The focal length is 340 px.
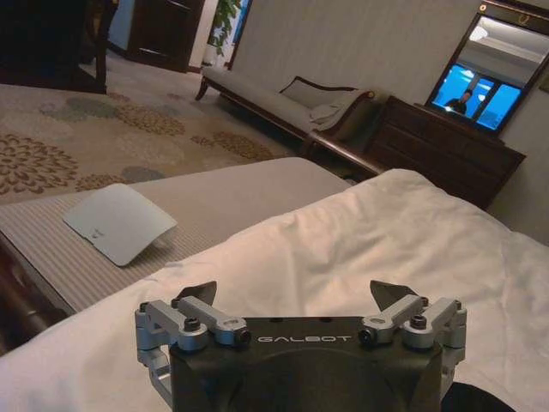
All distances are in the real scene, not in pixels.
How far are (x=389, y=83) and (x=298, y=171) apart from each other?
2.263 metres

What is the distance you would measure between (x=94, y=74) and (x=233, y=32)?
2.683m

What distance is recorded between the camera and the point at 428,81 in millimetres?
3134

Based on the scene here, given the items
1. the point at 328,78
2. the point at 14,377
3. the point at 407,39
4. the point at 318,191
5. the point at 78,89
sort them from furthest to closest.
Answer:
the point at 328,78, the point at 407,39, the point at 78,89, the point at 318,191, the point at 14,377

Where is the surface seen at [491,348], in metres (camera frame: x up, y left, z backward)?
(-0.233, -0.364, -0.573)

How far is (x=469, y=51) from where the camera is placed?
291.7cm

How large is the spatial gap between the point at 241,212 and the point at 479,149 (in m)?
2.411

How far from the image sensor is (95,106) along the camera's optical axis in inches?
95.39

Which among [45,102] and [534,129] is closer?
[45,102]

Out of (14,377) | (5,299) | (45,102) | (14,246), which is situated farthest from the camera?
(45,102)

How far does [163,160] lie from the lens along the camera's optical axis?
2107mm

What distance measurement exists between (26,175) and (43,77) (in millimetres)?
1310

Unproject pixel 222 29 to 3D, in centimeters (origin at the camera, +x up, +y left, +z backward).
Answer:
(268.2, 81.0, -496.1)

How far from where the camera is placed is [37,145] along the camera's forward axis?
1.719m

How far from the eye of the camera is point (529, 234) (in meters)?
3.001

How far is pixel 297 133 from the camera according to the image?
312.9 cm

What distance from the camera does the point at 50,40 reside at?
98.05 inches

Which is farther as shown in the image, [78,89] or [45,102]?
[78,89]

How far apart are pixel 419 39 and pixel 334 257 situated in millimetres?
3210

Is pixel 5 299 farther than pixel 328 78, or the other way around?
pixel 328 78

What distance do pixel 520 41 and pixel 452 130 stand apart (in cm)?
92.4

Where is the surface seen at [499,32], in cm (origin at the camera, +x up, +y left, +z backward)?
(149.0, -184.1, -279.6)

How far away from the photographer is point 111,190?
741 millimetres
